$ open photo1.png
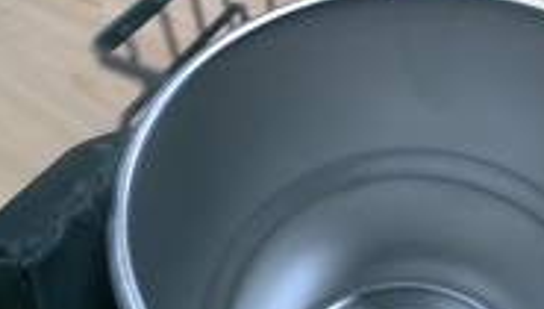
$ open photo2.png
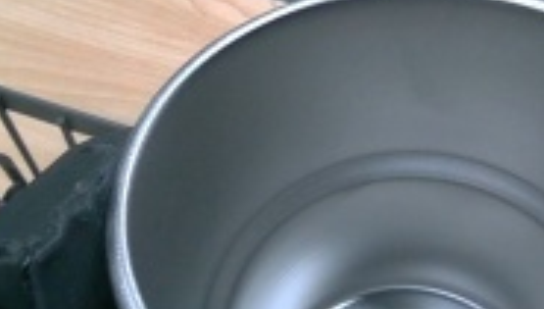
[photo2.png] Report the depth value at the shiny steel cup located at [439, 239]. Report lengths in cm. About 11.9 centimetres.
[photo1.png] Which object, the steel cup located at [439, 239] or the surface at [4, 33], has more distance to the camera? The surface at [4, 33].
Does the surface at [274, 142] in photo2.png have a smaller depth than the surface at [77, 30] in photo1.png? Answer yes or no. Yes.
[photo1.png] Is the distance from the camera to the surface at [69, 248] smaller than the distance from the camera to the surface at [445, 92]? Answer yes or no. Yes.
